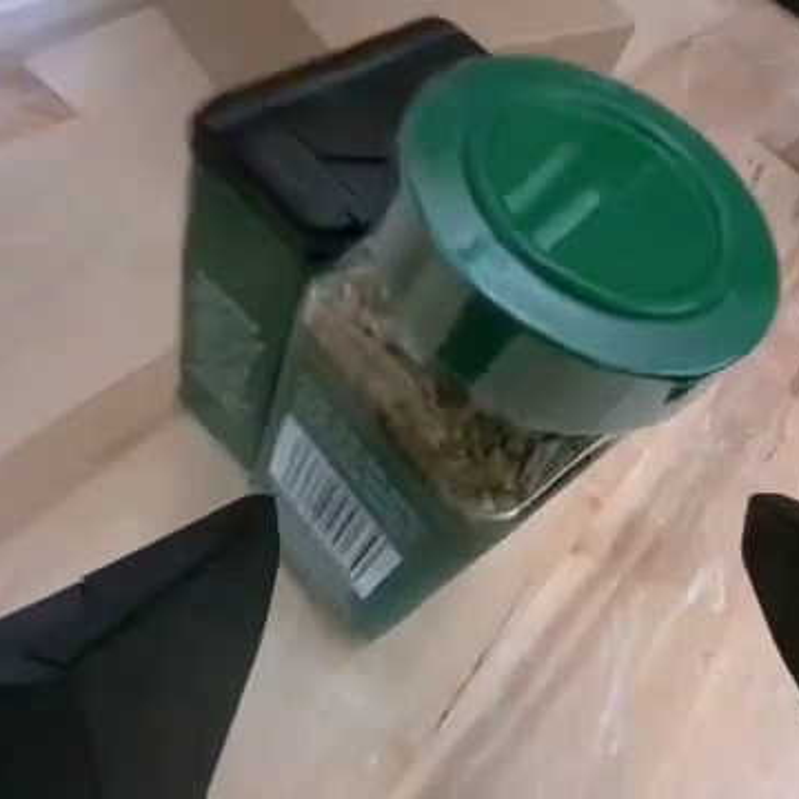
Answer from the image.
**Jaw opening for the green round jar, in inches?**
Somewhere near 1.7 inches.

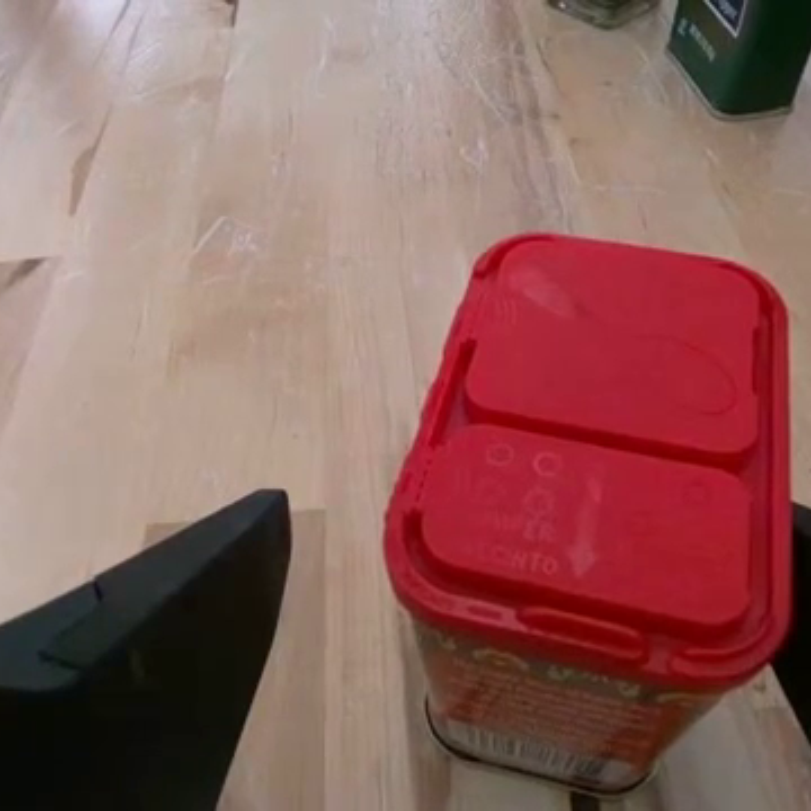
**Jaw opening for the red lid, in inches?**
Somewhere near 1.7 inches.

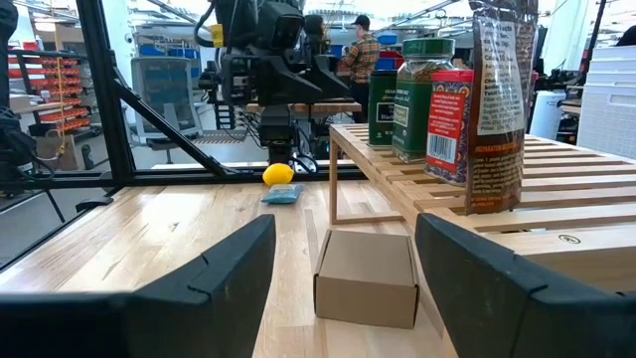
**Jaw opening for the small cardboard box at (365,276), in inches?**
Somewhere near 4.0 inches.

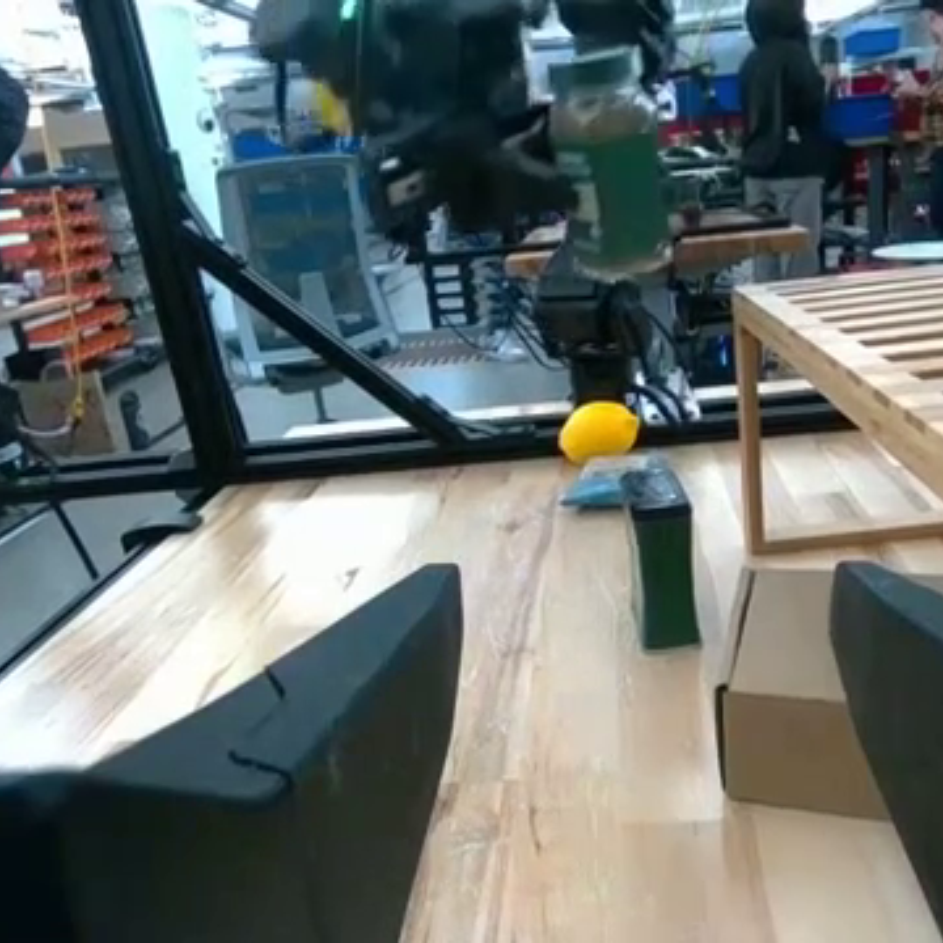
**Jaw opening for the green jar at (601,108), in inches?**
Somewhere near 1.9 inches.

